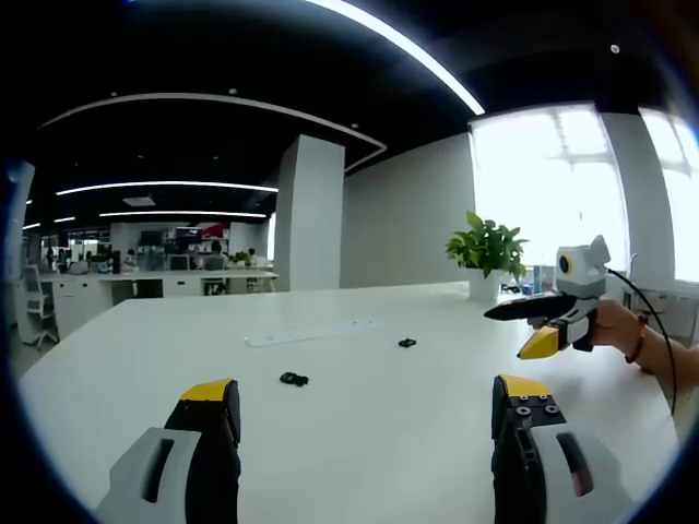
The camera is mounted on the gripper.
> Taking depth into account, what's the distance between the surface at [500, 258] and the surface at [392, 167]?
Just about 2.83 m.
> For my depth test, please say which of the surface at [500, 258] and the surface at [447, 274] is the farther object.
The surface at [447, 274] is further.
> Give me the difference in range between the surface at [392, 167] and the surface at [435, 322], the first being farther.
My estimate is 2.65 m.
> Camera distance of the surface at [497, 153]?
Maybe 2.02 m.
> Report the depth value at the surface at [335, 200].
It's 2.89 m away.
